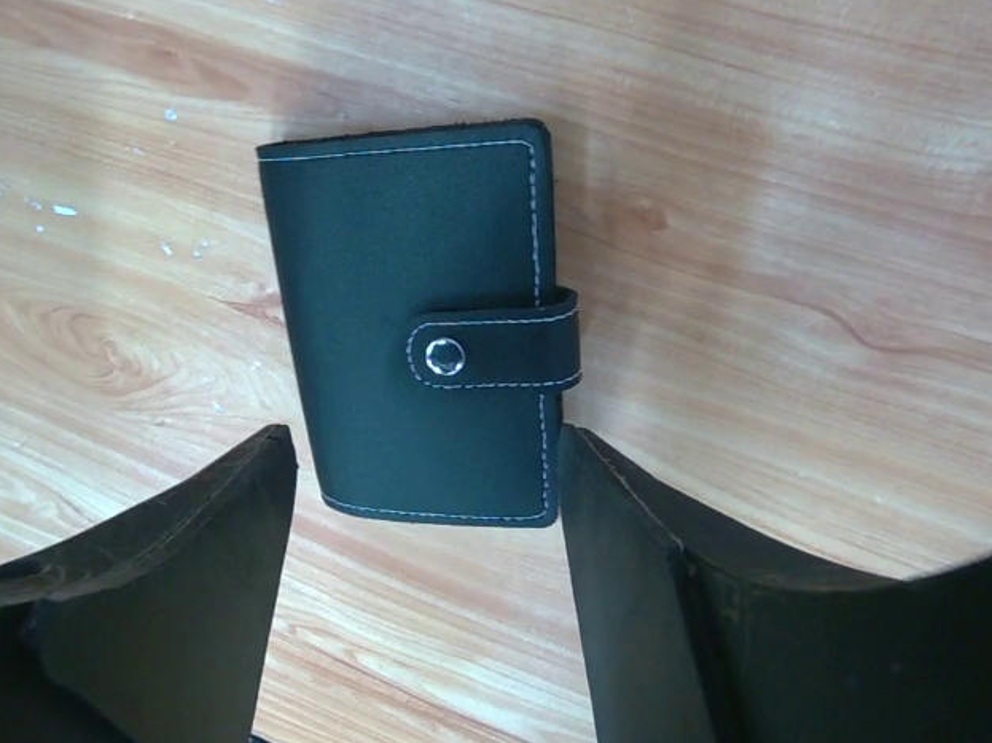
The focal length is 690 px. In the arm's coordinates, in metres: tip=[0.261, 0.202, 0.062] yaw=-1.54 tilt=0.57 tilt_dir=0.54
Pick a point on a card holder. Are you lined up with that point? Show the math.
Card holder: at (410, 212)
Going straight down, the gripper lands at: (434, 392)
Error right in the picture ≈ -0.007 m
Error up in the picture ≈ 0.044 m
Picture right, in the arm's axes = (cos(yaw), sin(yaw)) = (cos(-1.54), sin(-1.54)) = (0.031, -1.000)
Picture up, in the arm's axes = (-sin(yaw), cos(yaw)) = (1.000, 0.031)
Move = error right × picture right + error up × picture up = -0.007 × (0.031, -1.000) + 0.044 × (1.000, 0.031) = (0.044, 0.008) m
Target = tip + move = (0.261, 0.202) + (0.044, 0.008) = (0.305, 0.210) m
Length of the move = √(0.044² + 0.008²) = 0.045 m
Lined up (within 0.02 m)? 0.045 ≥ 0.02, so no
